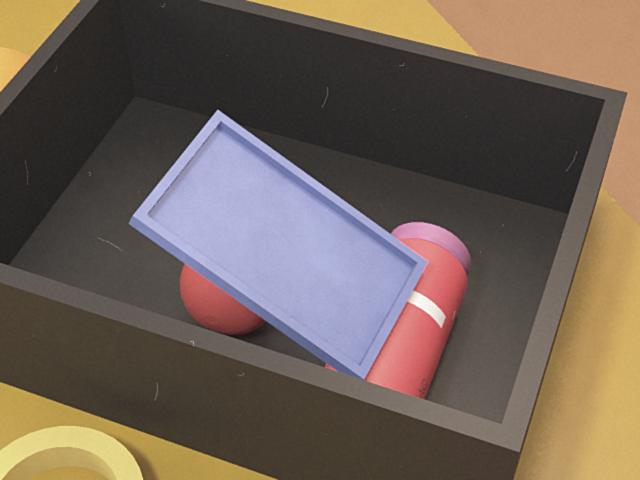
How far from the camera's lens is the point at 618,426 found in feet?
2.33

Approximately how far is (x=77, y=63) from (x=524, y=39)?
1.53 metres

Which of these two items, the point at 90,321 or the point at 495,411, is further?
the point at 495,411

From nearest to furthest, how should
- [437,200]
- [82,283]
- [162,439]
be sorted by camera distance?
1. [162,439]
2. [82,283]
3. [437,200]

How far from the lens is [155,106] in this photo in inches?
35.81

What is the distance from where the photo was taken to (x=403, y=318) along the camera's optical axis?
68.4cm

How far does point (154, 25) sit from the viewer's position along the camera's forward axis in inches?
33.45

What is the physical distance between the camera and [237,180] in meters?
0.68

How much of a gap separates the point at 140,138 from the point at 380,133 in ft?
0.65

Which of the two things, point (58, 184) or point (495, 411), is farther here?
point (58, 184)

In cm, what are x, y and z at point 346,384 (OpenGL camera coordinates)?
(1.4, -7.8, -58.9)

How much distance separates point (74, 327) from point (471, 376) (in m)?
0.27

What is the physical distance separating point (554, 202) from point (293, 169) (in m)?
0.24

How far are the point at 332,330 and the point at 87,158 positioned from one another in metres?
0.31

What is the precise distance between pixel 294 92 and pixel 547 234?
0.22 meters

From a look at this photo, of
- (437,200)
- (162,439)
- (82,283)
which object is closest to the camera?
(162,439)

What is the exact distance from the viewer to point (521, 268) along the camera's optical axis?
796 mm

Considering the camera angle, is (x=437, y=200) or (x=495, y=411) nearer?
(x=495, y=411)

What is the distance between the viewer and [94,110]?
33.68 inches

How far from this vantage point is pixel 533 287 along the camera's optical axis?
0.78 meters

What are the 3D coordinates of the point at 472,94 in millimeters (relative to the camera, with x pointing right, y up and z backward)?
(109, 104, -782)

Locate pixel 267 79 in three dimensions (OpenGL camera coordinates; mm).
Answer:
(-41, 125, -847)

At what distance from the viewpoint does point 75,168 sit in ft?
2.80
